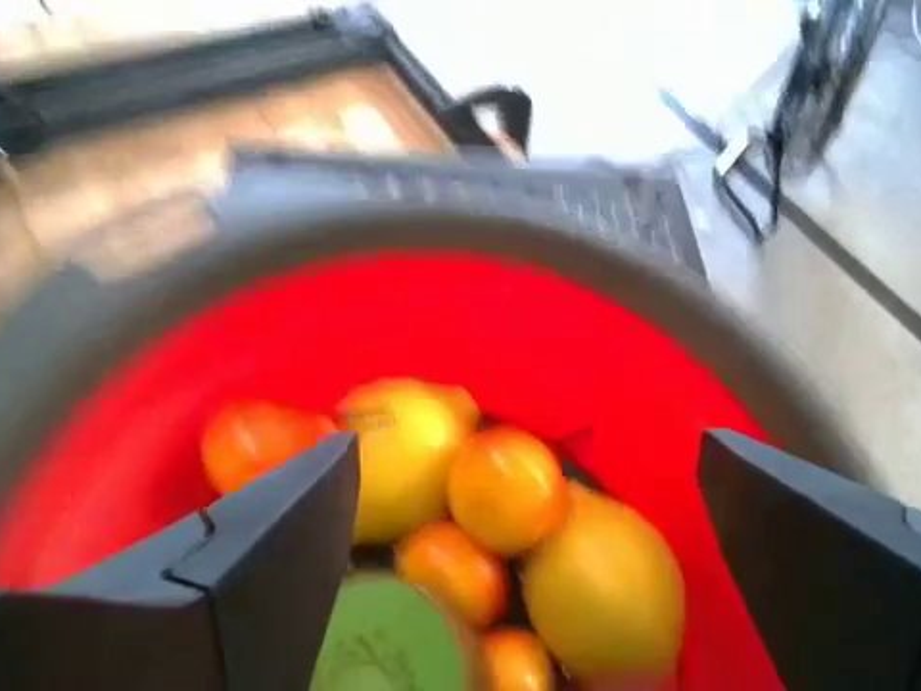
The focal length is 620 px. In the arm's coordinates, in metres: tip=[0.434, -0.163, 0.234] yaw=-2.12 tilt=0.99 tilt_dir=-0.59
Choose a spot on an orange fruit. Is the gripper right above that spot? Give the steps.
Orange fruit: pixel (505, 478)
Where the gripper would land: (512, 553)
Offset right in the image ≈ -0.002 m
Offset up in the image ≈ 0.016 m
Image right, in the arm's axes = (cos(yaw), sin(yaw)) = (cos(-2.12), sin(-2.12)) = (-0.522, -0.853)
Image up, in the arm's axes = (-sin(yaw), cos(yaw)) = (0.853, -0.522)
Move = offset right × image right + offset up × image up = -0.002 × (-0.522, -0.853) + 0.016 × (0.853, -0.522) = (0.015, -0.007) m
Target = tip + move = (0.434, -0.163) + (0.015, -0.007) = (0.449, -0.170) m
Length of the move = √(0.015² + (-0.007)²) = 0.017 m
Lined up (within 0.02 m)? 0.017 < 0.02, so yes
